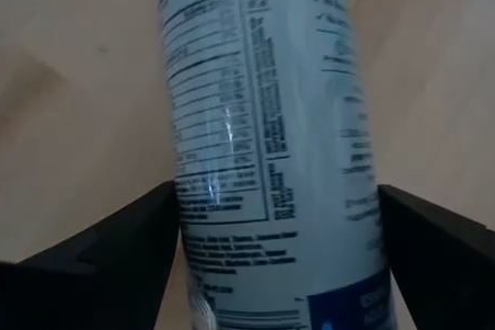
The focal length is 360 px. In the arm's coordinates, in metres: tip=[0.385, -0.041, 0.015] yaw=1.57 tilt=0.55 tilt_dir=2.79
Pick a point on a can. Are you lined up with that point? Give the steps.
Can: pixel (276, 188)
Going straight down, the gripper lands at: (285, 203)
Offset right in the picture ≈ -0.011 m
Offset up in the picture ≈ 0.004 m
Picture right, in the arm's axes = (cos(yaw), sin(yaw)) = (cos(1.57), sin(1.57)) = (0.001, 1.000)
Picture up, in the arm's axes = (-sin(yaw), cos(yaw)) = (-1.000, 0.001)
Move = offset right × picture right + offset up × picture up = -0.011 × (0.001, 1.000) + 0.004 × (-1.000, 0.001) = (-0.004, -0.011) m
Target = tip + move = (0.385, -0.041) + (-0.004, -0.011) = (0.381, -0.052) m
Length of the move = √((-0.004)² + (-0.011)²) = 0.012 m
Lined up (within 0.02 m)? 0.012 < 0.02, so yes
